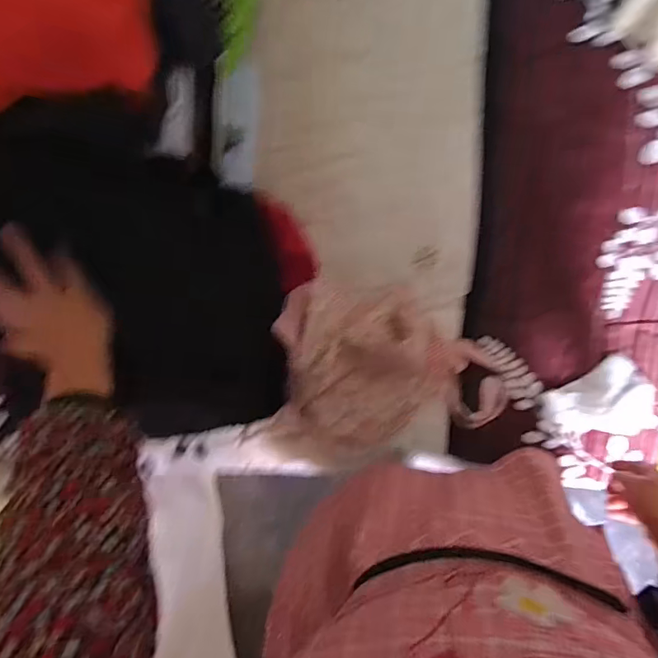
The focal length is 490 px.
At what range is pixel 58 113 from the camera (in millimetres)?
489

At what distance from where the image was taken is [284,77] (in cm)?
71.0

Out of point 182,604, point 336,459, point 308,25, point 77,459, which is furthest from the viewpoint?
point 182,604

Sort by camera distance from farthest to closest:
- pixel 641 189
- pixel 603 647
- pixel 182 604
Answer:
pixel 182 604
pixel 641 189
pixel 603 647

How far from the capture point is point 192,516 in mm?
1172

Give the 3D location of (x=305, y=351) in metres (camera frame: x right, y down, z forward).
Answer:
(-0.028, 0.033, 0.687)

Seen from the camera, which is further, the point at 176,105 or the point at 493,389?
the point at 493,389

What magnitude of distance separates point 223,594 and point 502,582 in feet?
3.767

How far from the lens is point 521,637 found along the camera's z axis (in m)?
0.239

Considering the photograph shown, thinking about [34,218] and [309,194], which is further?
[309,194]

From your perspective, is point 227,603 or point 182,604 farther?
point 227,603

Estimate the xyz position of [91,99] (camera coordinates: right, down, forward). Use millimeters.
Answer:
(-217, -213, 504)

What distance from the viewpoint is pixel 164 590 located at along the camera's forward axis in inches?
42.07

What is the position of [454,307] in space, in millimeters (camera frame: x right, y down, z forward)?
(185, -31, 694)

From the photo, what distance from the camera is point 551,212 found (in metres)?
0.664

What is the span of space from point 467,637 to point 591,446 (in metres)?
0.555

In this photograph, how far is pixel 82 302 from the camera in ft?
1.672

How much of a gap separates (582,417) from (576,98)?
0.445 m

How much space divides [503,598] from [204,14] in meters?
0.655

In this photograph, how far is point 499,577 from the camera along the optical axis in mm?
302

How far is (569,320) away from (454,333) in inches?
6.48

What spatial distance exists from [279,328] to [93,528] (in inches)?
14.88

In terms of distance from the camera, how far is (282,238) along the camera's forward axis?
2.352 feet
